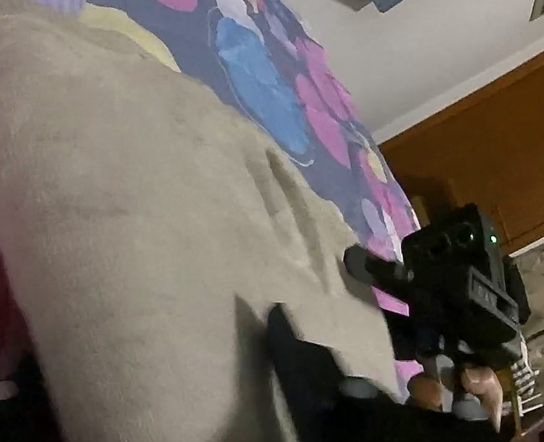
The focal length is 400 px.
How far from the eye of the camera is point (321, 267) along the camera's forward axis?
191 mm

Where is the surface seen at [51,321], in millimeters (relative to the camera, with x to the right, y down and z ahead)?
(-47, 23, 75)

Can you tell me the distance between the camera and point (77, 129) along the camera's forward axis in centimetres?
9.7

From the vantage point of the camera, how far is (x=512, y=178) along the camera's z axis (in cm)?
174.0

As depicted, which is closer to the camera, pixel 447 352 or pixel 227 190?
pixel 227 190

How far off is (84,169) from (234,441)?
0.077 metres

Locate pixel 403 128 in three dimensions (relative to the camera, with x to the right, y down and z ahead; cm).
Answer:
(73.0, -48.6, 204.2)

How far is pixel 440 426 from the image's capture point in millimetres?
73

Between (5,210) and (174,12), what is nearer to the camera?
(5,210)

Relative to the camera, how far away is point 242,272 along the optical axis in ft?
0.430

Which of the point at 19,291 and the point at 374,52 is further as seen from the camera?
the point at 374,52

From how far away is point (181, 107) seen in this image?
16.0 cm

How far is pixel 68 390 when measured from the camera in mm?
71

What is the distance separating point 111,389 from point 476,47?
1.875m

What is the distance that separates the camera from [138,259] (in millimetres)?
89

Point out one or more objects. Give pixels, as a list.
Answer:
- brown wooden door (530, 143)

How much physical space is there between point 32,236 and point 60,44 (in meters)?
0.075

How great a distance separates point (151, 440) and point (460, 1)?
4.660 ft
